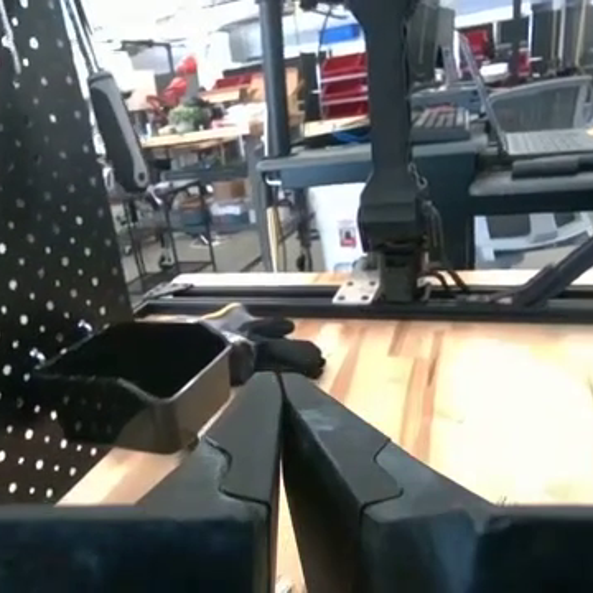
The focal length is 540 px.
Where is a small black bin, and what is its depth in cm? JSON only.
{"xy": [168, 354], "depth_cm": 41.7}
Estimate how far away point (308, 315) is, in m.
0.700
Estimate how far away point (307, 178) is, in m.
1.133
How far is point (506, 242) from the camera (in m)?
2.130
